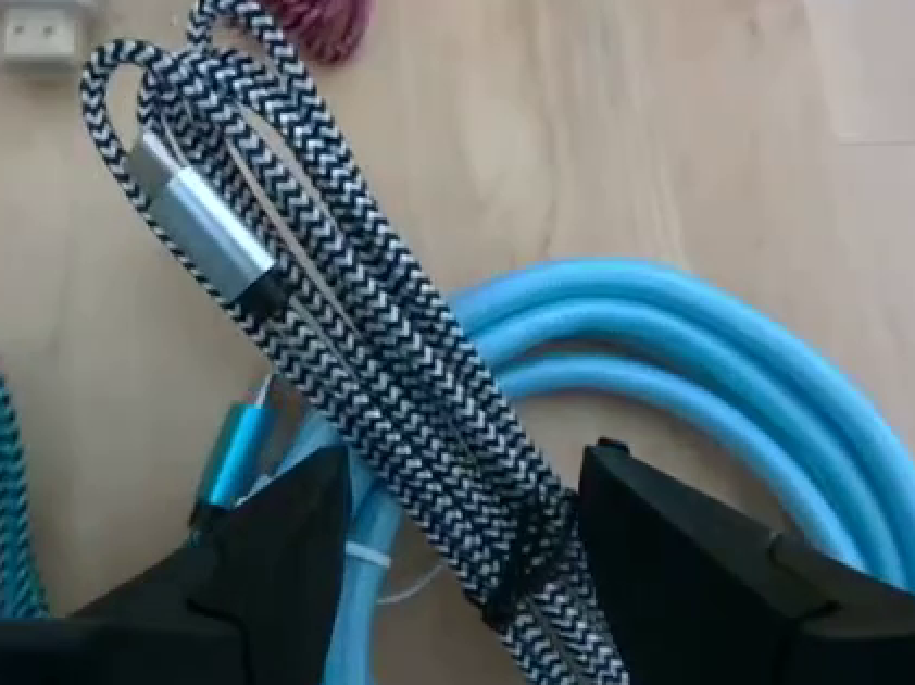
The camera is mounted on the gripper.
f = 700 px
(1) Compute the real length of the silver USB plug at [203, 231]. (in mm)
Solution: around 26 mm
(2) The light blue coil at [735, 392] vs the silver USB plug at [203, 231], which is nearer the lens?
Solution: the silver USB plug
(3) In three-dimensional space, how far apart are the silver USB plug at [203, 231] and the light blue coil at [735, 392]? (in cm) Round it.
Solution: around 10 cm
